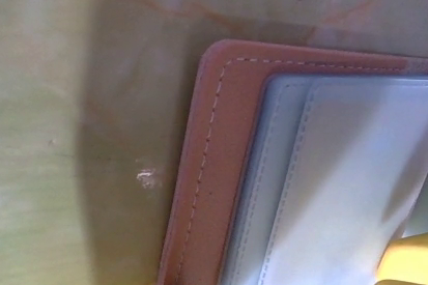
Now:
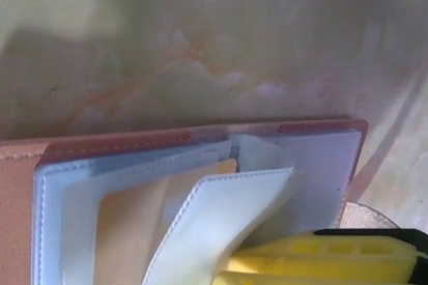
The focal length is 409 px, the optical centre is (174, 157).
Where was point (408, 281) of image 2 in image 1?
out of view
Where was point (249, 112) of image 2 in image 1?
out of view
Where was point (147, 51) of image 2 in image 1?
out of view
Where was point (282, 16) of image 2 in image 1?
out of view
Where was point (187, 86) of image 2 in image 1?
[411, 14]
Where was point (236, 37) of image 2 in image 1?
out of view
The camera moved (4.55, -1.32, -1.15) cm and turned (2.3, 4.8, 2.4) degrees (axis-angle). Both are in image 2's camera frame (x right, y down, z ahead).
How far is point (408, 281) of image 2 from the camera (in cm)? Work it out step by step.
In image 1: out of view, so can't triangulate
Depth ~ 12.6 cm
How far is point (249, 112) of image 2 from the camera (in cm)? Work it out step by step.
In image 1: out of view, so can't triangulate
Depth ~ 13.8 cm
